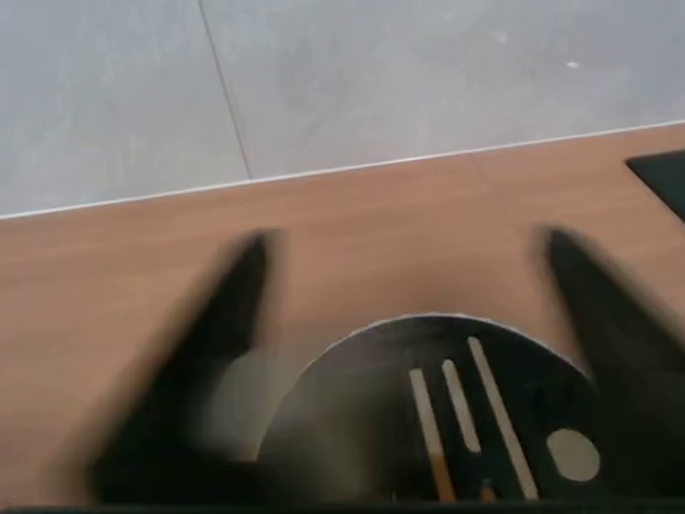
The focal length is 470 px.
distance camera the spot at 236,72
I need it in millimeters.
I'd say 544 mm.
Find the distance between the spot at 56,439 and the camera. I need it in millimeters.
It's about 371 mm away.
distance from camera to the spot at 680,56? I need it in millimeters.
595 mm from the camera.
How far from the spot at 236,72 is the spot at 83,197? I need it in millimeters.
About 269 mm, straight-line.
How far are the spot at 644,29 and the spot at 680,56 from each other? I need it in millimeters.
~85 mm
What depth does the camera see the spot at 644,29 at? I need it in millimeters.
Around 561 mm.
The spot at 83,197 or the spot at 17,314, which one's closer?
Looks like the spot at 17,314.
